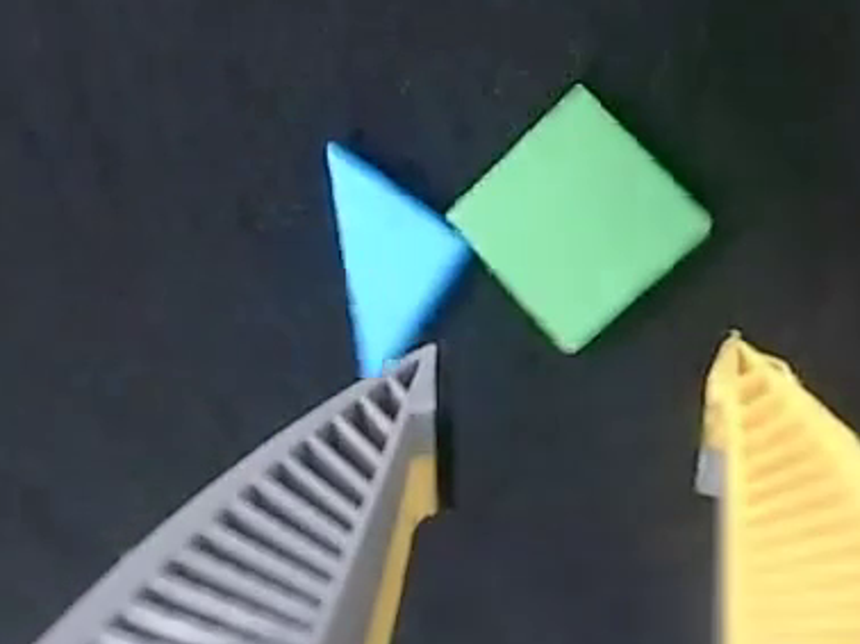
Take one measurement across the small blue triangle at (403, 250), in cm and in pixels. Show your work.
Physical size ≈ 2.4 cm
Edge pixels: (342, 260), (464, 241)
Size in pixels = sqrt((464 - 342)^2 + (260 - 241)^2) = 123 px
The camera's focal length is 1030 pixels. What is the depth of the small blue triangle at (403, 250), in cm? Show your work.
Depth = focal length * physical size / size in pixels = 1030 * 2.4 / 123 = 20.1 cm
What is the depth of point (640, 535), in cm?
19.5
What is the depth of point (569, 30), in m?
0.20
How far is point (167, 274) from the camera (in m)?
0.22
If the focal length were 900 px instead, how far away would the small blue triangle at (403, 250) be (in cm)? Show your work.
Depth = focal length * physical size / size in pixels = 900 * 2.4 / 123 = 17.6 cm
